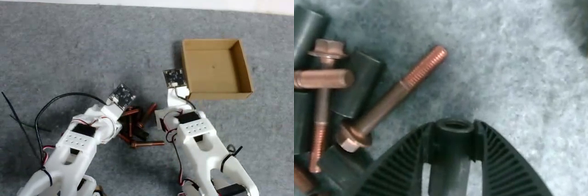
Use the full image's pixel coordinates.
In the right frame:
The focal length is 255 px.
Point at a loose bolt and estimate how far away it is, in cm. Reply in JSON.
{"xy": [392, 94], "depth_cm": 13.4}
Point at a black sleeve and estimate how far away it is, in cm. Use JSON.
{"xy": [449, 163], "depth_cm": 11.2}
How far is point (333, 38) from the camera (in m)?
0.144
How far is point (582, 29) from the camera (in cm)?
13.6
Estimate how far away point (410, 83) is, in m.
0.134
